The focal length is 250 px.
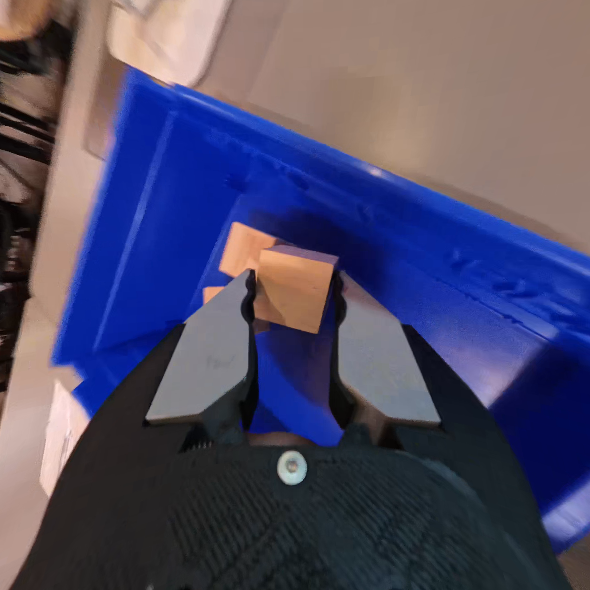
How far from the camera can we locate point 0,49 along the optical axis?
105.0cm

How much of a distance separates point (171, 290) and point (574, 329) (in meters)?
0.267

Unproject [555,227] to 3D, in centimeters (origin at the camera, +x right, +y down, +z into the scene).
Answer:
(14.7, -3.8, 14.0)

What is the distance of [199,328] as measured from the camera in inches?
3.55

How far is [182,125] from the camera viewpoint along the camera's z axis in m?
0.162

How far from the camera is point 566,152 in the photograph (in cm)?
13.6

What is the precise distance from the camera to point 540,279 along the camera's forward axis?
0.080 m

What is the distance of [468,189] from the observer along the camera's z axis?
0.156 m

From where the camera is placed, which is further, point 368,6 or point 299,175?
point 368,6

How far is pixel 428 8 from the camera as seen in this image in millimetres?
160

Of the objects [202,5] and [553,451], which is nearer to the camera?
[553,451]

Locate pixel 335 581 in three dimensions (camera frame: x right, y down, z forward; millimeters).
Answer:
(6, 43, 37)

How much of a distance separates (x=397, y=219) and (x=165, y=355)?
102mm

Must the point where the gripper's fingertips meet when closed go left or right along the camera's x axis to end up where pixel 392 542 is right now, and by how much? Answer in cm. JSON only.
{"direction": "right", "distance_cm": 1.6}

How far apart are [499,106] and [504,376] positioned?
6.40 inches

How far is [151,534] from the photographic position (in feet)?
0.135

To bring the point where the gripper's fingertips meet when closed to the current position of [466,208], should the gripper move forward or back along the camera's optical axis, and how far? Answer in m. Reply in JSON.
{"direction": "back", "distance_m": 0.079}

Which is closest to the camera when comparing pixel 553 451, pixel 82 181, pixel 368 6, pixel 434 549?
pixel 434 549

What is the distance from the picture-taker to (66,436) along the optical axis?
1.295ft

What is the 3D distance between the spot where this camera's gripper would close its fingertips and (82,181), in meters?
0.378

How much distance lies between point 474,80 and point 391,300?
144 millimetres

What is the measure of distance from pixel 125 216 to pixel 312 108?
0.533 ft

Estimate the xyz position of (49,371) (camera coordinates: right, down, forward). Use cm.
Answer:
(-41.0, 12.7, 41.3)

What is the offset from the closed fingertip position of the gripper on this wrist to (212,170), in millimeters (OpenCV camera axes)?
(-65, -84, 43)

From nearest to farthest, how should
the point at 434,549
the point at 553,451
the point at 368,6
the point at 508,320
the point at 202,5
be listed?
the point at 434,549 → the point at 553,451 → the point at 508,320 → the point at 368,6 → the point at 202,5

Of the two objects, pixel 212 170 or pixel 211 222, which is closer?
pixel 212 170

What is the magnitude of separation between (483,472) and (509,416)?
14.0cm
